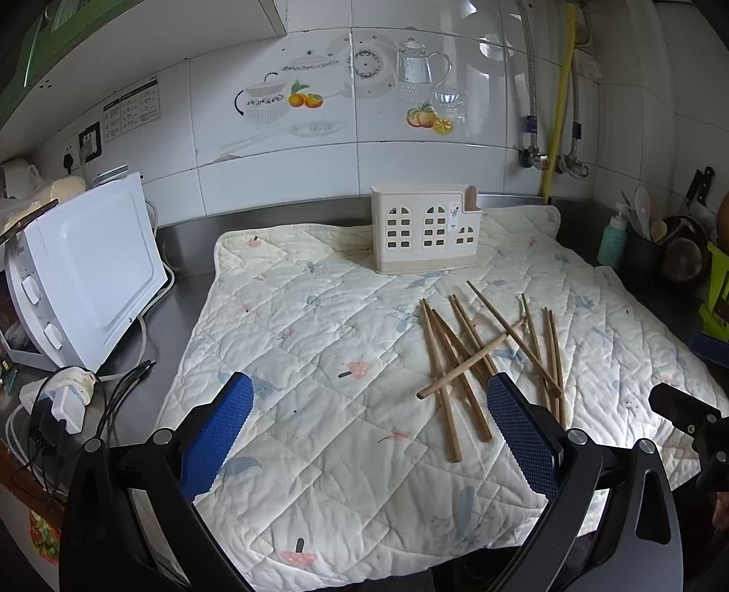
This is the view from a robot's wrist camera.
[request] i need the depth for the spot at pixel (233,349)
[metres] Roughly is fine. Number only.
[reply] 0.34
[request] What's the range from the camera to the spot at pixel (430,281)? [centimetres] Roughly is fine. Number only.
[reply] 47
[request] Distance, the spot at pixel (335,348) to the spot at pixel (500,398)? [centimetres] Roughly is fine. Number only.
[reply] 26
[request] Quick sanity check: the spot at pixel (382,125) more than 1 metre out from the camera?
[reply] no
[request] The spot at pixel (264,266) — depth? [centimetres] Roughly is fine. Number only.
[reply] 54
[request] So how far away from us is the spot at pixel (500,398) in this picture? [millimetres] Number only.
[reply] 99
